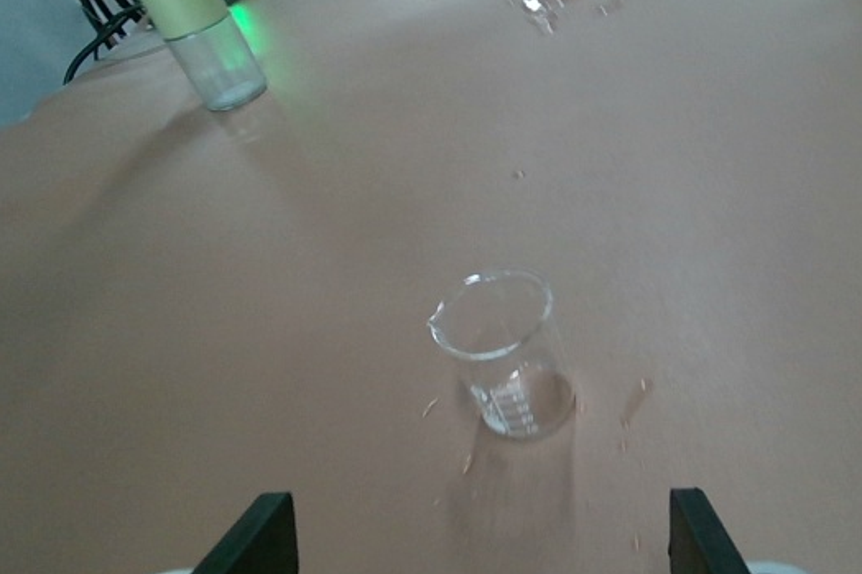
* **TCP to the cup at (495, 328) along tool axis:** 17 cm
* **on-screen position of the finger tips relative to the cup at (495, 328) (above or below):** below
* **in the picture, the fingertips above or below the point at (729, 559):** above
